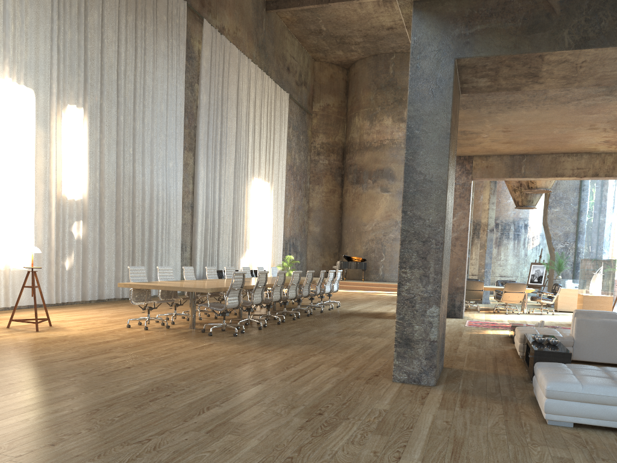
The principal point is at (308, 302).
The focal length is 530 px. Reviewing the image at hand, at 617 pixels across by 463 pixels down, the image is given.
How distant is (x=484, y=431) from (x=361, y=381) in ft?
5.61

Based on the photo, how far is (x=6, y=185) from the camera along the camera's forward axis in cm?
1017

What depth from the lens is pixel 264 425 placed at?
392cm

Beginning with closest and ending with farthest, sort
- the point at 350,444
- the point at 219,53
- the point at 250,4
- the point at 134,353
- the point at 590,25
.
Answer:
the point at 350,444 → the point at 590,25 → the point at 134,353 → the point at 219,53 → the point at 250,4

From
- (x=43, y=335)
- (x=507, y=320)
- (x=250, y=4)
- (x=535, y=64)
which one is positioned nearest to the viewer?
(x=535, y=64)

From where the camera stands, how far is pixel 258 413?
4.22m

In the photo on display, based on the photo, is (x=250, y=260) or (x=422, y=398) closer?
(x=422, y=398)

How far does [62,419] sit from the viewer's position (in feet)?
12.7

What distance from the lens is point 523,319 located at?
13279mm

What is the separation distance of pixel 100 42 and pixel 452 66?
33.4 ft

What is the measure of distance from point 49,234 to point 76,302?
5.91 feet

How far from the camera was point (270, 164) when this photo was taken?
22.5m

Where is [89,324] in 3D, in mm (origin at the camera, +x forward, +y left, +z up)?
(9091, 3760, -359)

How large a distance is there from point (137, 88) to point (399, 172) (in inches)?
610

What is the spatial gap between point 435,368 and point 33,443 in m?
3.69

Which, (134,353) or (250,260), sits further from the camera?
(250,260)

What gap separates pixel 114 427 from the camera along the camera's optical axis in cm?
374

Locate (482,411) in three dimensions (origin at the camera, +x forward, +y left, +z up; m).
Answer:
(4.56, -1.50, -0.93)

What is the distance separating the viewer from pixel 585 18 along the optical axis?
15.8 ft

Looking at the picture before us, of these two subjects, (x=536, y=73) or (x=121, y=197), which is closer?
(x=536, y=73)

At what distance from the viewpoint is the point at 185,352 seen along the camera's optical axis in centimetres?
679

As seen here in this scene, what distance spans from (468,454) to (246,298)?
13.2 m

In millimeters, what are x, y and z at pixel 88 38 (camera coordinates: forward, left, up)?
(11974, 4966, 5973)
